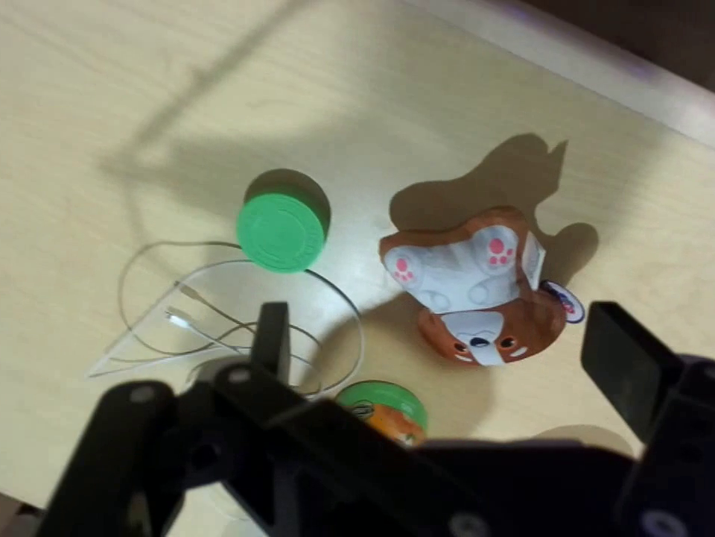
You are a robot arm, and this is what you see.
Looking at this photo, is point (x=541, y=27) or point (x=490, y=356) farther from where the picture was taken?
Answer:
point (x=490, y=356)
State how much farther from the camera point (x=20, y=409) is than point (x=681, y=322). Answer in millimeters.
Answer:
about 187 mm
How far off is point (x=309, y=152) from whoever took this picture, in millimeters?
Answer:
about 399 mm
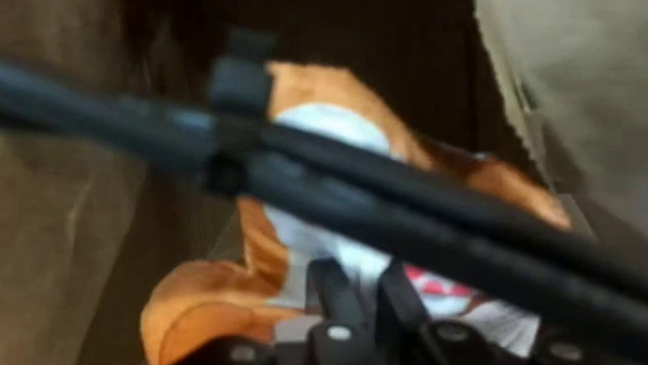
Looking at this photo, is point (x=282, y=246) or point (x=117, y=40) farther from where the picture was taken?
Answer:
point (x=117, y=40)
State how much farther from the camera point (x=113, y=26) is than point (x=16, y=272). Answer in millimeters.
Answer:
about 75 mm
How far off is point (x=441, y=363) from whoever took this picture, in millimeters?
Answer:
about 122 mm
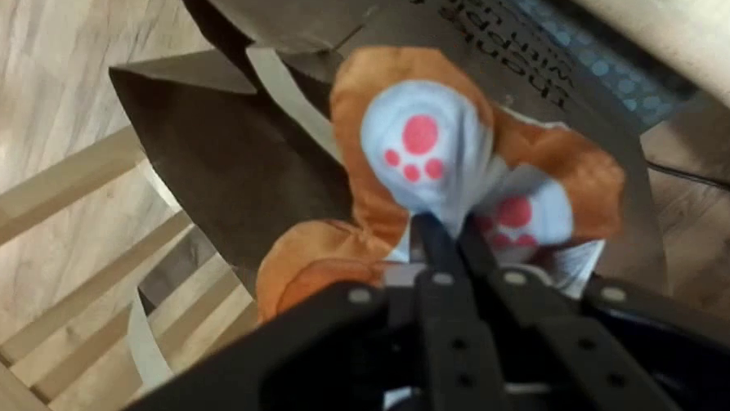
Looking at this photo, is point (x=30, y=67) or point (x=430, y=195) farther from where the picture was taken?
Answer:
point (x=30, y=67)
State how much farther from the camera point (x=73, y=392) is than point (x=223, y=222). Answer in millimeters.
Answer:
about 162 mm
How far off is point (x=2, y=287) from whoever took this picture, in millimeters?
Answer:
about 1921 mm
